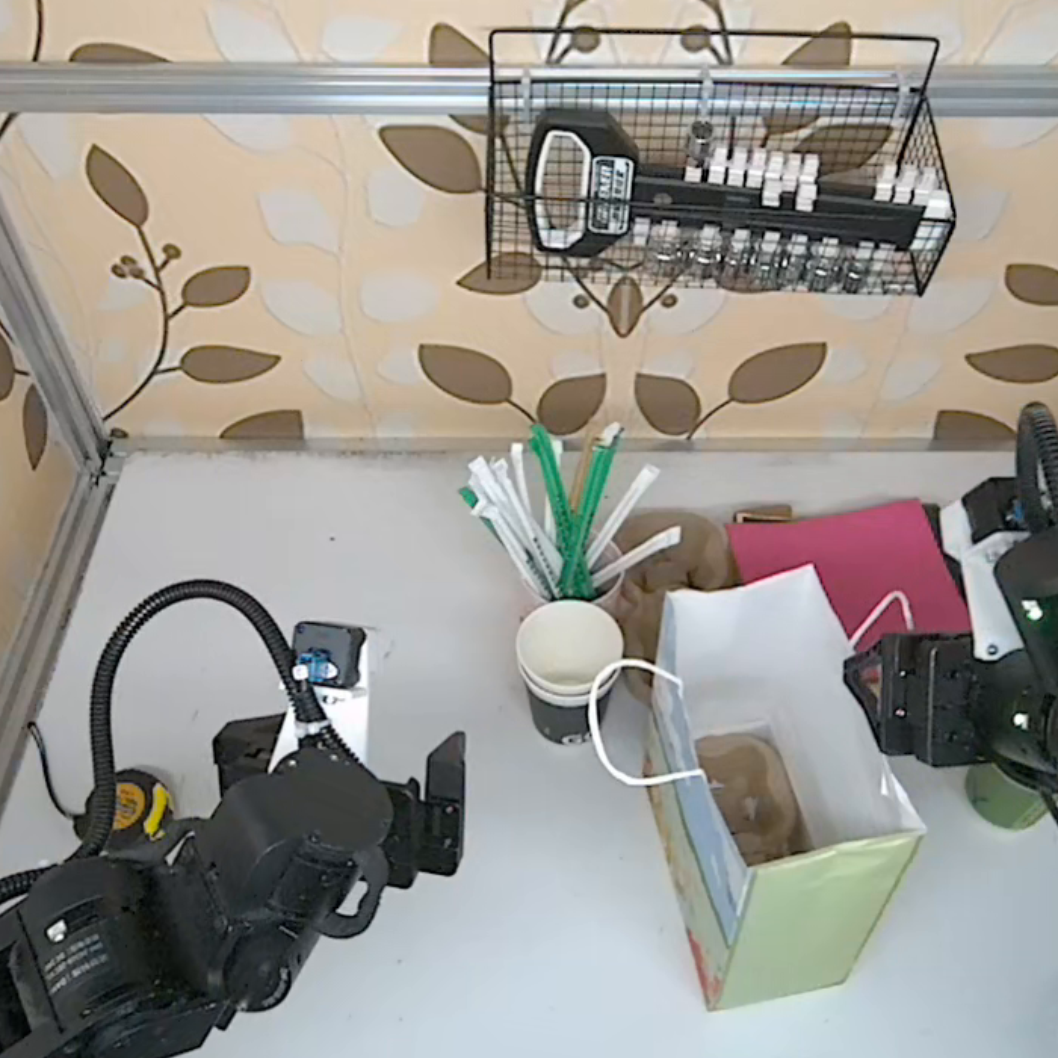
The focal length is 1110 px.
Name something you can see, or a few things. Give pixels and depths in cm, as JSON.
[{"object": "single brown pulp cup carrier", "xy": [745, 774], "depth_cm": 95.5}, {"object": "stack of paper cups", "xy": [564, 646], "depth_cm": 91.7}, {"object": "green wrapped straw", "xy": [576, 511], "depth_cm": 97.5}, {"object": "white wrapped straw", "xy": [502, 494], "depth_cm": 94.3}, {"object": "black handheld tool in basket", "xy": [587, 188], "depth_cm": 85.3}]
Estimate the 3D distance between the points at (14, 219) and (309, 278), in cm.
27.7
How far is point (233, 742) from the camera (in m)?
0.610
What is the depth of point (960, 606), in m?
1.033
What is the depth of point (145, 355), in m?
1.185
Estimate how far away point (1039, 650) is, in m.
0.474
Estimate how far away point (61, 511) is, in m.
1.243
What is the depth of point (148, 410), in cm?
124.0
